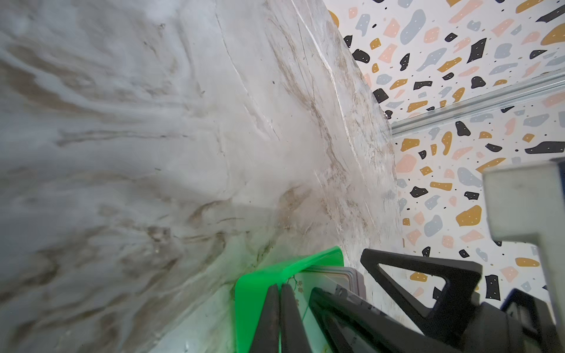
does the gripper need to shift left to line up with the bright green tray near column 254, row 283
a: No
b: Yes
b: Yes
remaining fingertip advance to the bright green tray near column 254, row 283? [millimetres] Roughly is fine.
12 mm
